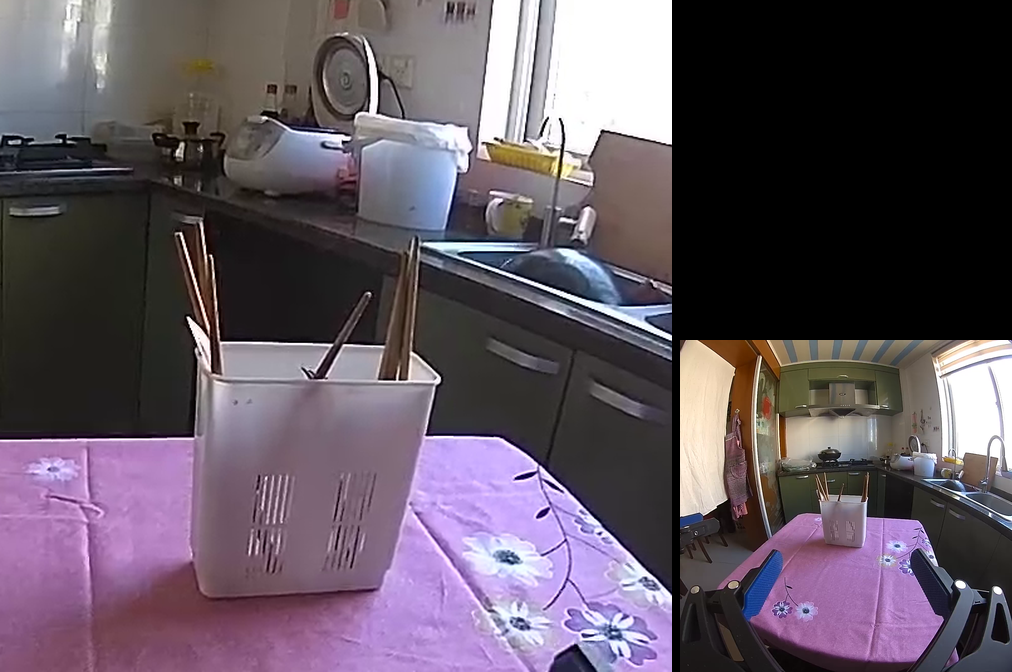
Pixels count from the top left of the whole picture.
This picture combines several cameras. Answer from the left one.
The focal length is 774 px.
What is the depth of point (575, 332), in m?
0.95
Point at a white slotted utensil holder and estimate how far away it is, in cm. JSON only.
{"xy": [312, 476], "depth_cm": 46.6}
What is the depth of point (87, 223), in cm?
188.3
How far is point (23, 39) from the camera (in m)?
2.08
